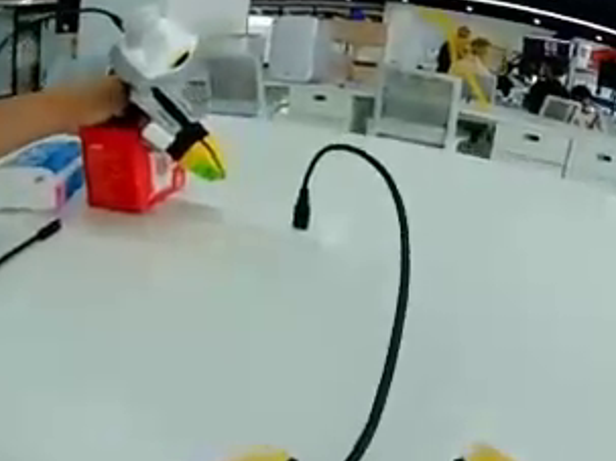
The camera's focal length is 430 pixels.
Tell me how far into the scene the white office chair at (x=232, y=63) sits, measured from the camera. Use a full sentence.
From the lens, the white office chair at (x=232, y=63) is about 2.348m away.

